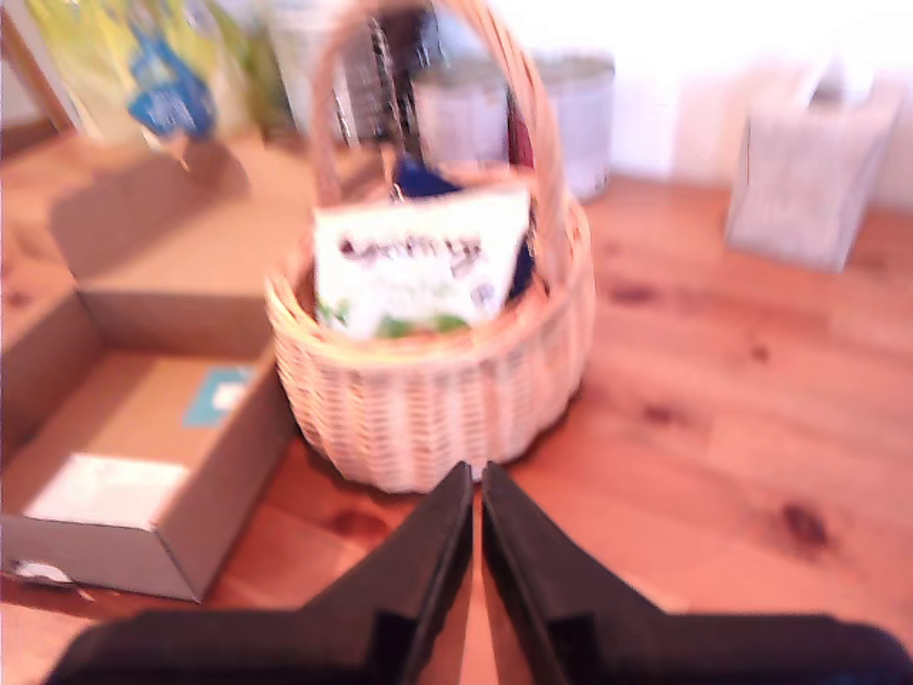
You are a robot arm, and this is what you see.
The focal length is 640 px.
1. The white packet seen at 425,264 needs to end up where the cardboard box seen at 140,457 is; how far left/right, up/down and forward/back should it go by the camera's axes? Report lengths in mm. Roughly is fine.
left 200 mm / down 118 mm / forward 103 mm
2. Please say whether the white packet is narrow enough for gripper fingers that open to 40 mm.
no
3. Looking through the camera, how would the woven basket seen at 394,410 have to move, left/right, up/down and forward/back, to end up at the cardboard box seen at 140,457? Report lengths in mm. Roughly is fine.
left 183 mm / down 42 mm / forward 99 mm
